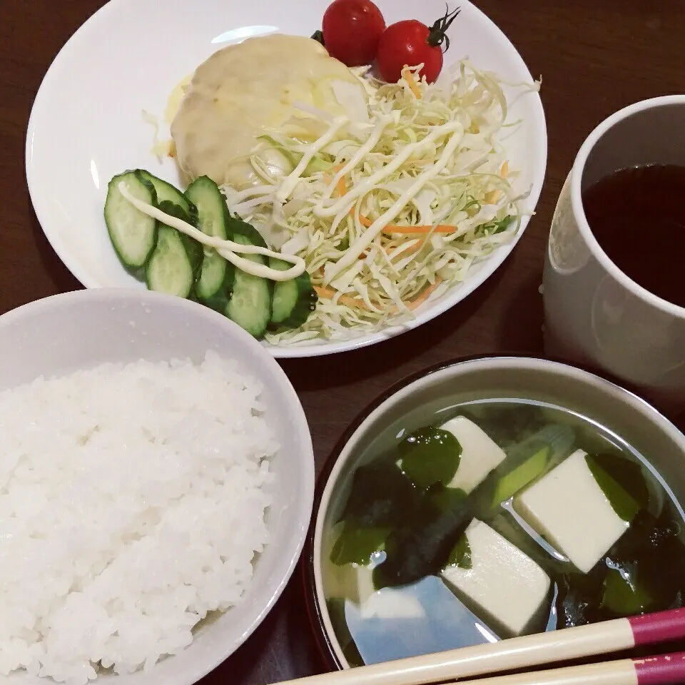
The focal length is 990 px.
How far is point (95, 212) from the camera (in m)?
0.338
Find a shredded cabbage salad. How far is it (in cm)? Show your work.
Position in the image: (387, 196)
Edge pixels: (267, 335), (536, 83)
Size in pixels = √((536 - 267)² + (335 - 83)²) = 369 px
Actual size ≈ 12.5 cm
Distance = focal length × actual size / size in pixels = 990 × 12.5 / 369 = 33.5 cm
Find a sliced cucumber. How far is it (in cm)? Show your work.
Position in the image: (215, 227)
Edge pixels: (205, 176), (217, 305)
Size in pixels = √((217 - 205)² + (305 - 176)²) = 130 px
Actual size ≈ 4.2 cm
Distance = focal length × actual size / size in pixels = 990 × 4.2 / 130 = 32.0 cm
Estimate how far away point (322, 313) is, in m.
0.320
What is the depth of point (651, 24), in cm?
37.2
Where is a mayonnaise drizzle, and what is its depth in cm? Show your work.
Position in the image: (222, 243)
Edge pixels: (119, 190), (300, 275)
Size in pixels = √((300 - 119)² + (275 - 190)²) = 200 px
Actual size ≈ 6.3 cm
Distance = focal length × actual size / size in pixels = 990 × 6.3 / 200 = 31.2 cm
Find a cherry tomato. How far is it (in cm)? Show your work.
Position in the image: (414, 47)
Edge pixels: (378, 66), (459, 11)
Size in pixels = √((459 - 378)² + (66 - 11)²) = 98 px
Actual size ≈ 3.5 cm
Distance = focal length × actual size / size in pixels = 990 × 3.5 / 98 = 35.4 cm
